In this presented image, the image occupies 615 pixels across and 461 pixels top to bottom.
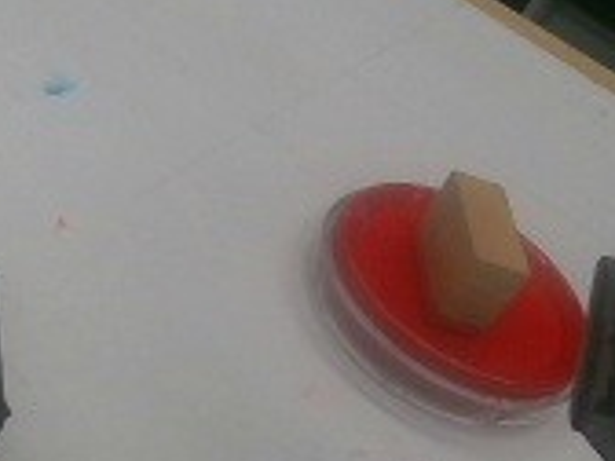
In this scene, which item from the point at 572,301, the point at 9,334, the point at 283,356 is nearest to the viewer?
the point at 9,334

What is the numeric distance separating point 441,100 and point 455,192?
0.14 meters

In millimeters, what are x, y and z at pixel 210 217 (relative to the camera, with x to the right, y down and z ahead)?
(-27, -3, 219)

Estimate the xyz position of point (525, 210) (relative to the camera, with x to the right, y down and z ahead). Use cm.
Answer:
(7.7, -0.7, 29.7)

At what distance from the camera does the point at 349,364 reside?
0.655 feet

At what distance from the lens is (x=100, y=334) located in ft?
0.57

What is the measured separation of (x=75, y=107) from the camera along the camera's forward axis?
0.758ft

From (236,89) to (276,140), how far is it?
1.07 inches

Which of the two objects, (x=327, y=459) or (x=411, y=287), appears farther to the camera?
(x=411, y=287)

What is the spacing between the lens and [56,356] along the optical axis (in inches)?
6.43

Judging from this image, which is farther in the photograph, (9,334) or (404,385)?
(404,385)

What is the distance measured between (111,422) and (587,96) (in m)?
0.32

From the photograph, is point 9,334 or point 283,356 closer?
point 9,334

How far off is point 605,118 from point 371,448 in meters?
0.27

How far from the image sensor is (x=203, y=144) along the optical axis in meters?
0.24

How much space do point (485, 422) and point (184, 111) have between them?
5.13 inches

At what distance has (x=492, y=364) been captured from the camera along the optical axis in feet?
0.65

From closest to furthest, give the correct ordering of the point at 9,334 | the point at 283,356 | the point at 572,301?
the point at 9,334 < the point at 283,356 < the point at 572,301

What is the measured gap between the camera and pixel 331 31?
0.34m

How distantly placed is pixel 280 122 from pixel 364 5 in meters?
0.13

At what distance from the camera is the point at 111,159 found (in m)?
0.22

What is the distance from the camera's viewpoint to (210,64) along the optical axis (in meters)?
0.28

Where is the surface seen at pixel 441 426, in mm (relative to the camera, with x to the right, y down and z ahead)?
(32, 48, 196)
